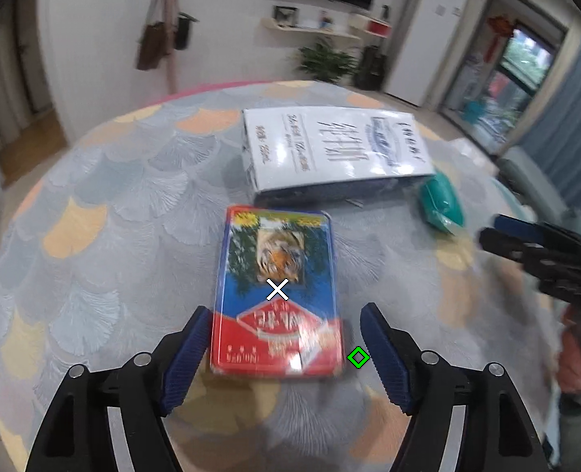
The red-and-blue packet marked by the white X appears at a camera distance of 11 cm.
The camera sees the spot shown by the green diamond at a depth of 12 cm.
